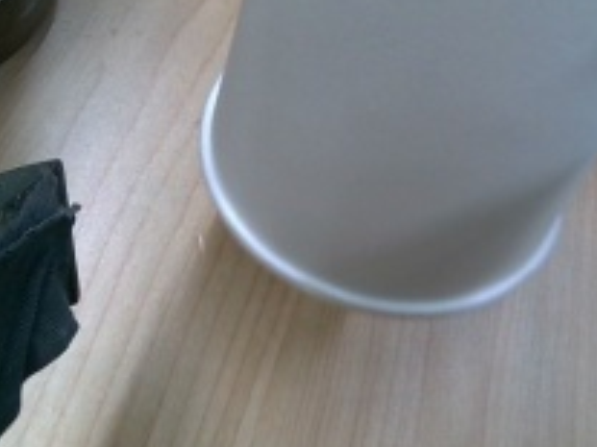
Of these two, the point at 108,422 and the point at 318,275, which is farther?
the point at 108,422

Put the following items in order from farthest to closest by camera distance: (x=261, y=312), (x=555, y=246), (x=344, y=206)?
(x=555, y=246) → (x=261, y=312) → (x=344, y=206)

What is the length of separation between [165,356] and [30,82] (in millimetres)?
90

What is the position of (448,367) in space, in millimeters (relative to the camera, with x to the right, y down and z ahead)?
(42, 40, 178)

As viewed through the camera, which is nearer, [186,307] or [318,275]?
[318,275]

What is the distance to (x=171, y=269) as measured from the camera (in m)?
0.17

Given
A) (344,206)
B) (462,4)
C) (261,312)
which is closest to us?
(462,4)

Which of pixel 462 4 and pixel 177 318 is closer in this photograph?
pixel 462 4

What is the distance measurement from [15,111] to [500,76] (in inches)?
5.61

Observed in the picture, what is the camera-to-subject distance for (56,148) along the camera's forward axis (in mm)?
175

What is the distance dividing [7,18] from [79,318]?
88 mm

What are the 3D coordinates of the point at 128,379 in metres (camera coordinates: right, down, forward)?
(-0.041, 0.038, 0.156)

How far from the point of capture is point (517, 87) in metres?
0.09

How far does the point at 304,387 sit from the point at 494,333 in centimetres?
6.1

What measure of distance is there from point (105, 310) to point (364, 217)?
3.25 inches

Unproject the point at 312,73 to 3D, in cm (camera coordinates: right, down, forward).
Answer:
(0.2, -2.3, 9.5)

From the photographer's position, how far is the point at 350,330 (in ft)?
0.57

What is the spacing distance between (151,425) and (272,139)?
0.08 metres

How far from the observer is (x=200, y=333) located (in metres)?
0.17

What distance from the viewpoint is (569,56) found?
8.1 cm

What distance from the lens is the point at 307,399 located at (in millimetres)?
165

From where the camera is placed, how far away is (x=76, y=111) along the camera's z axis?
0.594 feet

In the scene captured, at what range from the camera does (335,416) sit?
0.541 ft
